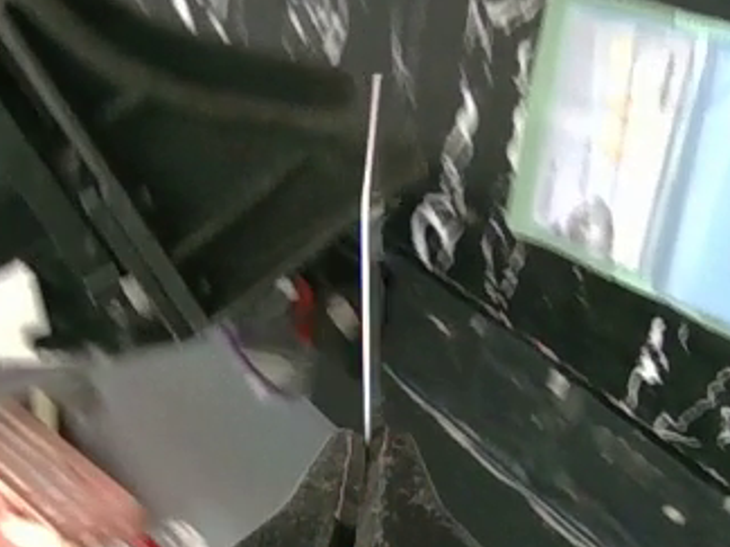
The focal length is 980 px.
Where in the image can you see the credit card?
(370, 235)

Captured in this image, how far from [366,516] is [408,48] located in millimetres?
388

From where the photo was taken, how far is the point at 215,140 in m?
0.258

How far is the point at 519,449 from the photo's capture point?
1.497 ft

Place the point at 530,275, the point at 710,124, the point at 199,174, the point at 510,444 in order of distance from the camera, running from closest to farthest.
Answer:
the point at 199,174 < the point at 710,124 < the point at 530,275 < the point at 510,444

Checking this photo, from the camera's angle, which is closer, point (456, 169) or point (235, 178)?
point (235, 178)

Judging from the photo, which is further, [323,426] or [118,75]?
[323,426]

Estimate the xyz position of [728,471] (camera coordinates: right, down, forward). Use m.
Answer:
(0.139, 0.076, 0.362)

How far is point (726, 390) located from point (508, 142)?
5.61 inches

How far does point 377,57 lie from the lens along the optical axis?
48.6 centimetres

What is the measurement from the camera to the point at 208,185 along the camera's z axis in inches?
10.30

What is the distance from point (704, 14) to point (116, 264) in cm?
22.1

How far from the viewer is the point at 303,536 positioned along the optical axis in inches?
3.80

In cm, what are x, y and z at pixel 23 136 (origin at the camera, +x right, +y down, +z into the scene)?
(-8.3, -3.3, 24.6)

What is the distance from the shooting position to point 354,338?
1.781ft

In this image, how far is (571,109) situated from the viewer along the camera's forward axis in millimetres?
382

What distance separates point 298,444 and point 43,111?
399 mm

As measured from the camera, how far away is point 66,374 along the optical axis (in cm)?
90.1
